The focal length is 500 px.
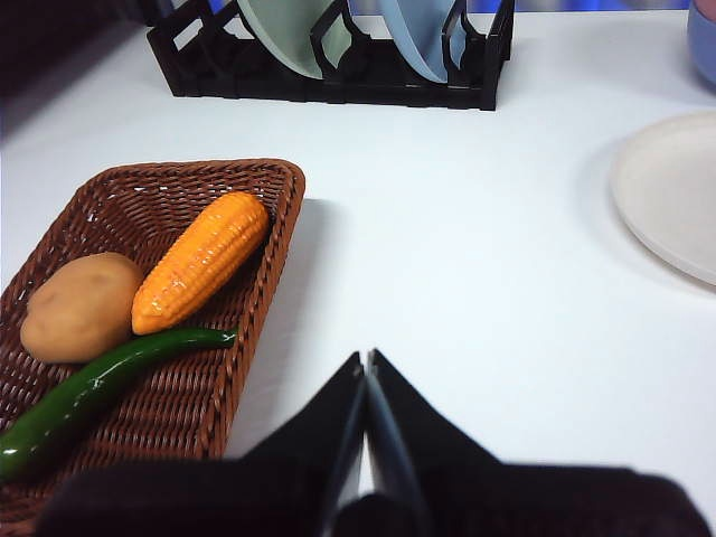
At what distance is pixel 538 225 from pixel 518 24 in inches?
14.05

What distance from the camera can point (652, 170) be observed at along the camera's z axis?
408 millimetres

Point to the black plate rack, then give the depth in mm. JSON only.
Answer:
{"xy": [336, 67], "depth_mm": 567}

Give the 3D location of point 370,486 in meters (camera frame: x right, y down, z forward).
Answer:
(0.002, 0.122, 0.283)

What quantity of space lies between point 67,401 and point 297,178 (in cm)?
20.7

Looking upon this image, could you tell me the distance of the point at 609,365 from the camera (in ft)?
1.024

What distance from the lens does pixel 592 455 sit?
278 millimetres

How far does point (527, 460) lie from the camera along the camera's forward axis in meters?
0.282

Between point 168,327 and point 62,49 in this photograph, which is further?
point 62,49

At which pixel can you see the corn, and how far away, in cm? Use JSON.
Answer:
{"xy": [201, 260], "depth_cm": 34.1}

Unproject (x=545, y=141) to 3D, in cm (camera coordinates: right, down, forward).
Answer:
(16.5, -11.6, 46.8)

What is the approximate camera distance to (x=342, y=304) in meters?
0.372

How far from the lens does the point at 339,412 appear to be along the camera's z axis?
95mm

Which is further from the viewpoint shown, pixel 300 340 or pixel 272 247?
pixel 300 340

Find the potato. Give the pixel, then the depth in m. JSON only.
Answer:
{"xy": [81, 304], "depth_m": 0.312}

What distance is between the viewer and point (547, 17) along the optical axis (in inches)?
24.73

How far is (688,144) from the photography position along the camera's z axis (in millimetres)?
419

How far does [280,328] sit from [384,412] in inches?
10.84

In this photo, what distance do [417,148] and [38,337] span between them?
346mm

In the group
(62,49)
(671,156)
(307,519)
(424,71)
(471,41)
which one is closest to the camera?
(307,519)

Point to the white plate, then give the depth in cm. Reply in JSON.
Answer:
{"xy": [672, 189], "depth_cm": 39.5}

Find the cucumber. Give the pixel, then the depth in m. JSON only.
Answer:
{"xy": [83, 392], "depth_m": 0.301}
